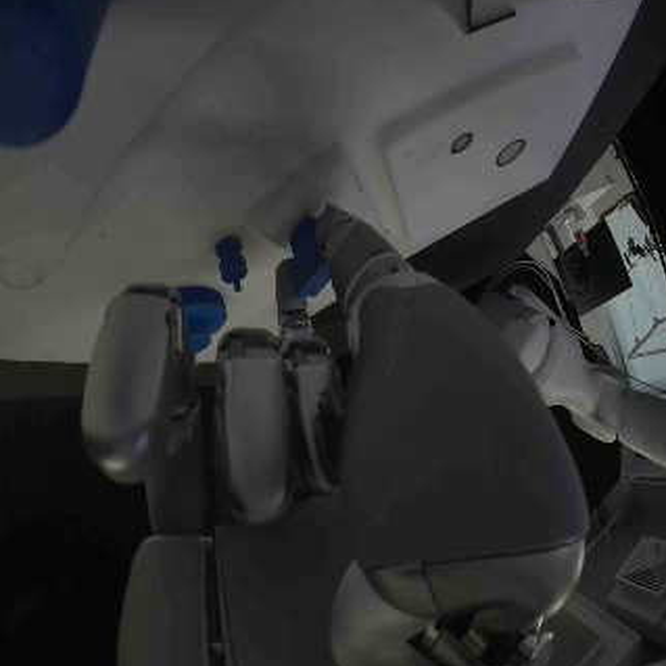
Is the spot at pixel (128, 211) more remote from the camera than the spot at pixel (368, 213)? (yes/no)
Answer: no
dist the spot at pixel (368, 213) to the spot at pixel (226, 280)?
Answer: 8.2 cm
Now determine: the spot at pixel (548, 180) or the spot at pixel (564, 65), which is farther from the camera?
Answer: the spot at pixel (548, 180)
